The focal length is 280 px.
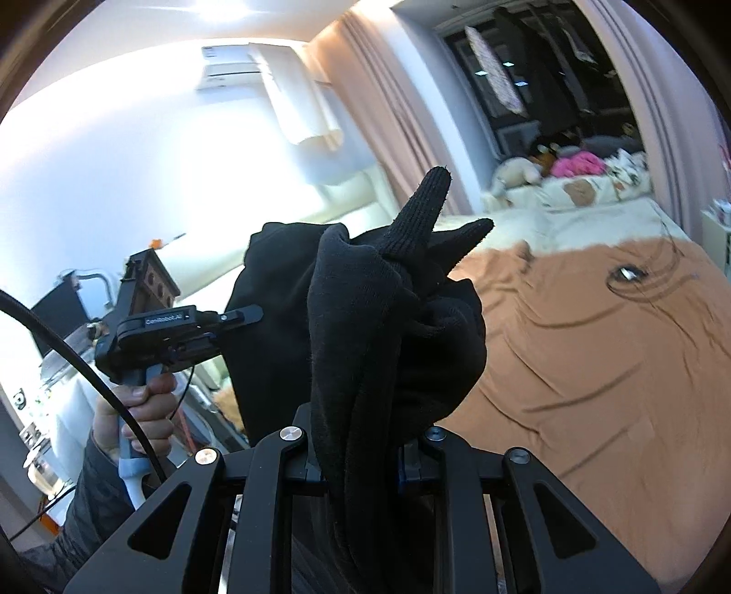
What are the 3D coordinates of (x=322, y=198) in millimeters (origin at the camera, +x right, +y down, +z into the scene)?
(-269, -714, 1705)

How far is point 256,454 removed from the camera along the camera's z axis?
0.223 feet

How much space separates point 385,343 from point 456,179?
198.9 cm

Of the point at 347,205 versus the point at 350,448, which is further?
the point at 347,205

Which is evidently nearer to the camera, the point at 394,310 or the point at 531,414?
the point at 394,310

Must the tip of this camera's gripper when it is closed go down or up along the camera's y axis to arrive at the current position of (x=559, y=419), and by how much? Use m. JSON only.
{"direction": "down", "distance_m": 0.102}

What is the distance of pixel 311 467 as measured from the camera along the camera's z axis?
0.070m

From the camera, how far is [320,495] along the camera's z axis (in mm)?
68

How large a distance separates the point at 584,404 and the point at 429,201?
362 millimetres

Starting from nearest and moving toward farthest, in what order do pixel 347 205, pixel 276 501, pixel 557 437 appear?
pixel 276 501
pixel 557 437
pixel 347 205

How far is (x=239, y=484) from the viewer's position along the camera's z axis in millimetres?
63

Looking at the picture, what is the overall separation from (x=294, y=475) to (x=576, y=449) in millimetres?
324

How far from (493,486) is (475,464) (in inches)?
0.43

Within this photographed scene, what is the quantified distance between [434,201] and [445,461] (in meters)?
0.085

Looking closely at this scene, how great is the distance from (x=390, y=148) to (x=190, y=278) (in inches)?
60.29

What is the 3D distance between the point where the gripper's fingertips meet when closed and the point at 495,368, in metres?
0.392

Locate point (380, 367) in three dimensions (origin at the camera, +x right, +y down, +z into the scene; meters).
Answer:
(0.004, 0.014, 0.071)

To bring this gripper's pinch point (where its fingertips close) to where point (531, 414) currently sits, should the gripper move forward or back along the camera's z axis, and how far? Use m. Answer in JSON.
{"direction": "forward", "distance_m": 0.180}

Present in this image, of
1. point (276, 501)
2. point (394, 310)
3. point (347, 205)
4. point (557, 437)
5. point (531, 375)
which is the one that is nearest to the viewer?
point (276, 501)

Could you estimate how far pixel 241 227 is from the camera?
1293 millimetres

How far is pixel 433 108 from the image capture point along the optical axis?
5.185 feet

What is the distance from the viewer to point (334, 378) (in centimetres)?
7.2

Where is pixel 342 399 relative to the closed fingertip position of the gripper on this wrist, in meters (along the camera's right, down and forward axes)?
(-0.007, -0.013, -0.058)

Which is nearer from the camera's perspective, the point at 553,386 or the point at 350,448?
the point at 350,448

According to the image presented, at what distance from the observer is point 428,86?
1492 millimetres

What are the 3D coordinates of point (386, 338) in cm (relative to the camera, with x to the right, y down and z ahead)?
(0.5, 0.7, 7.2)

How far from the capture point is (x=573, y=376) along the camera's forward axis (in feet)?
1.100
